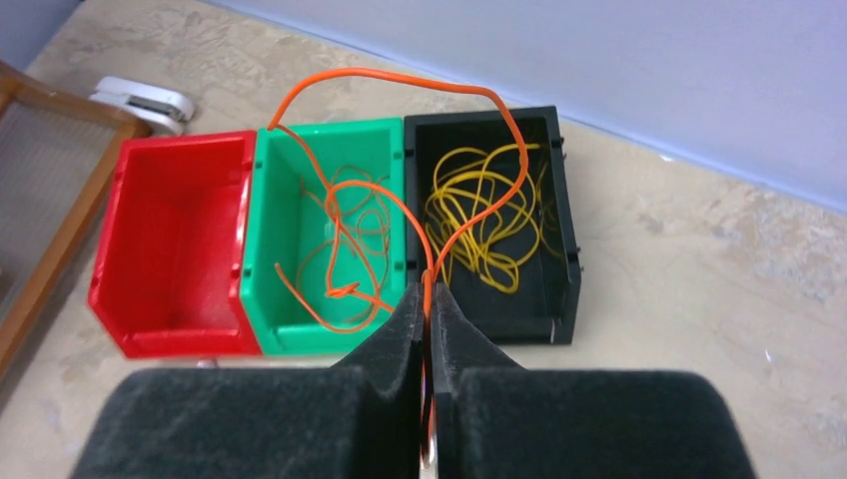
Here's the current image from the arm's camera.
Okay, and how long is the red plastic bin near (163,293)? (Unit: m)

0.180 m

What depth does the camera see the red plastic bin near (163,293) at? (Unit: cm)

38.8 cm

